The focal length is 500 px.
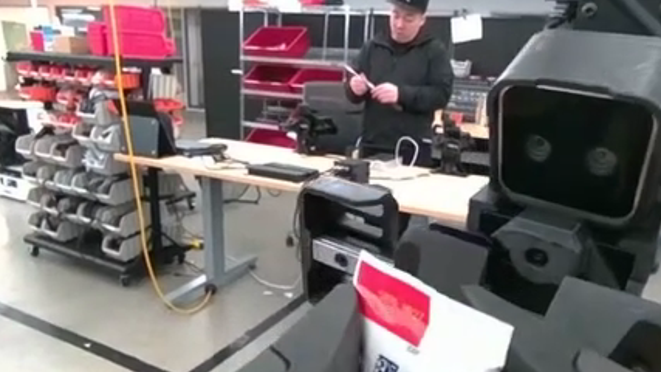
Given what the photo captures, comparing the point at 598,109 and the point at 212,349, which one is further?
the point at 212,349

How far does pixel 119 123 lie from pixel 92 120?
21.6 cm

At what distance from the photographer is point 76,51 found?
2.797 metres

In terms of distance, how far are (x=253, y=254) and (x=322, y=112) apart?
106.2 centimetres

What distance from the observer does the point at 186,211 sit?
11.467ft

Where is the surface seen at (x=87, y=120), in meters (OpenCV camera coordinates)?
(-1.267, -0.339, 2.745)

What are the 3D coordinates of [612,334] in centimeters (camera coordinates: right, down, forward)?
(6.9, 3.6, 11.4)

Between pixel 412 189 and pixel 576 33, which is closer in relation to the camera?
pixel 576 33

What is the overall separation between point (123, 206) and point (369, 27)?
297.3cm

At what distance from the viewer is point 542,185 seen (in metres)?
0.155

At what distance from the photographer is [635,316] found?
0.373ft

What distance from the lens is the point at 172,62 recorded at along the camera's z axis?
2984 millimetres

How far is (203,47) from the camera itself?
549.7cm

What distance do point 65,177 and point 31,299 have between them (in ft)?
2.259

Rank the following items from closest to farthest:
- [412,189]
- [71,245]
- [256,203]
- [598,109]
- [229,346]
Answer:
[598,109], [412,189], [229,346], [71,245], [256,203]

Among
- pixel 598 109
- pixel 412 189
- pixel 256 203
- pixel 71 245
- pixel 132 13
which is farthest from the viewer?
pixel 256 203

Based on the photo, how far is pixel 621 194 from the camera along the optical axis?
0.141 metres

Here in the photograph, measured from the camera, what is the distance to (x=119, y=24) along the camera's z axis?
254.8 cm

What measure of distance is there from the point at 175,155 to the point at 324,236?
8.055ft

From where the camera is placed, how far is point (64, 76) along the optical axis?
286.1cm

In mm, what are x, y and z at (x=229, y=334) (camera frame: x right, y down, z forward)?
(-484, 717, 2415)

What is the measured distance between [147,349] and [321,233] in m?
2.328

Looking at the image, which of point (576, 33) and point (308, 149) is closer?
point (576, 33)
